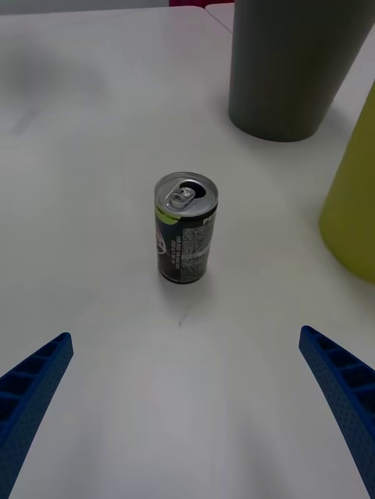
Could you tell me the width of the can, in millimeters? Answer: 48 mm
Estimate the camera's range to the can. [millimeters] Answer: 238 mm
